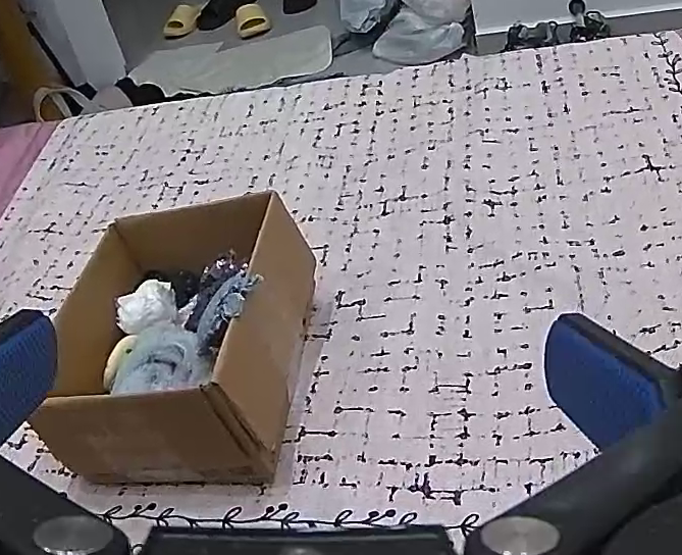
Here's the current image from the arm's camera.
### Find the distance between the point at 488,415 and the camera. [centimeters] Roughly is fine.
approximately 49 centimeters

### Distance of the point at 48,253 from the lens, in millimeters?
approximately 772 millimeters

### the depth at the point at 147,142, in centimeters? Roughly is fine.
approximately 94 centimeters

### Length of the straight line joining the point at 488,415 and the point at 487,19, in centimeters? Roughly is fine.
approximately 149 centimeters

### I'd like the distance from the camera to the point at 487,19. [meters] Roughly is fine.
approximately 1.77 meters

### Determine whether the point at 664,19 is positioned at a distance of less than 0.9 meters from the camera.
no

